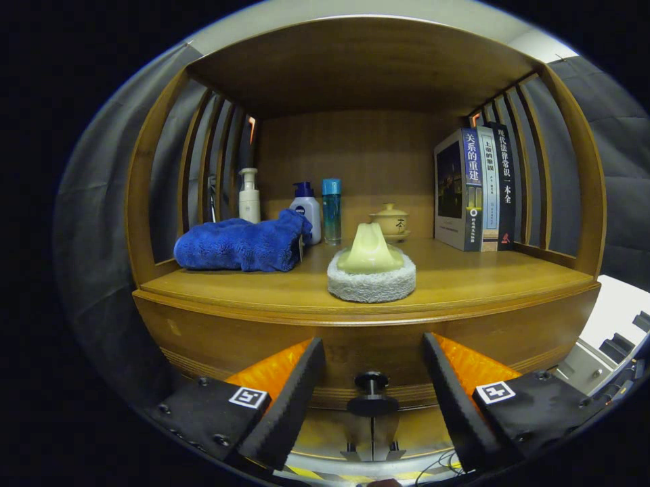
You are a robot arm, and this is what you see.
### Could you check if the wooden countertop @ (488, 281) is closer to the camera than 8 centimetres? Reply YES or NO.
NO.

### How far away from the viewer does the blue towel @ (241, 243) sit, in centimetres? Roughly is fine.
25 centimetres.

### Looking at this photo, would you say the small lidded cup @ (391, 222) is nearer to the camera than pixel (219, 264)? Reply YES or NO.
NO.

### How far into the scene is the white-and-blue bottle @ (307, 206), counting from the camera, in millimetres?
446 millimetres.

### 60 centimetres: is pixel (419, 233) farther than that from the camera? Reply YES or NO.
NO.

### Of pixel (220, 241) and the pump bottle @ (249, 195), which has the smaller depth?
Pixel (220, 241).

